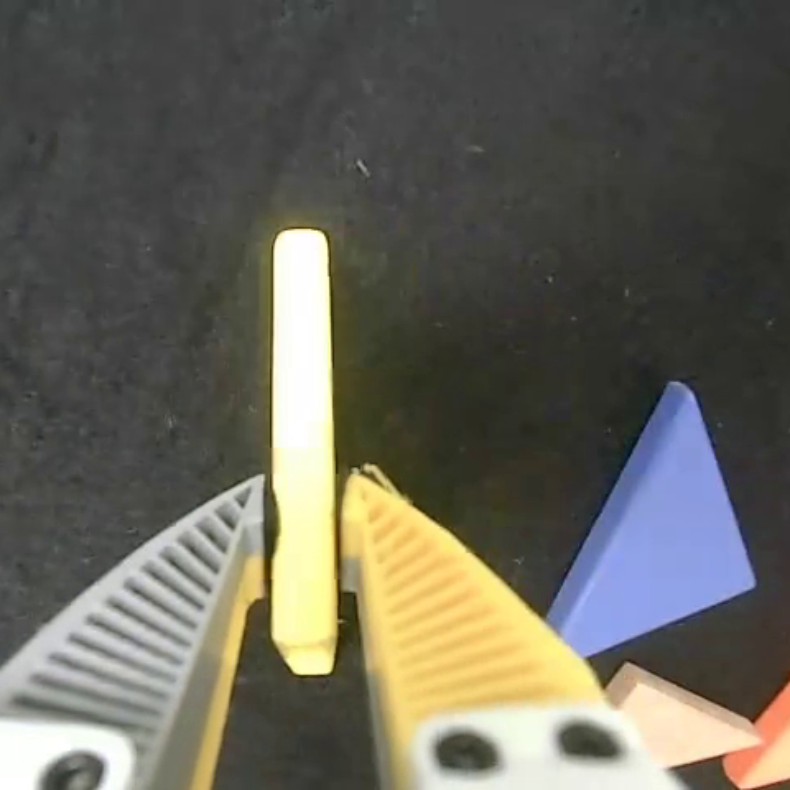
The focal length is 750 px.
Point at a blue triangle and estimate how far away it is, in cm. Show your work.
Position in the image: (662, 527)
Edges: (604, 505), (754, 584)
Size in the image = √((754 - 604)² + (584 - 505)²) = 170 px
Real size ≈ 3.0 cm
Distance = focal length × real size / size in the image = 750 × 3.0 / 170 = 13.2 cm
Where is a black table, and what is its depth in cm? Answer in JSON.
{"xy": [56, 249], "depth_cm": 12.1}
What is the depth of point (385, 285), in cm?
12.5
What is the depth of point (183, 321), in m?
0.126
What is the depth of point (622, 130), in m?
0.116
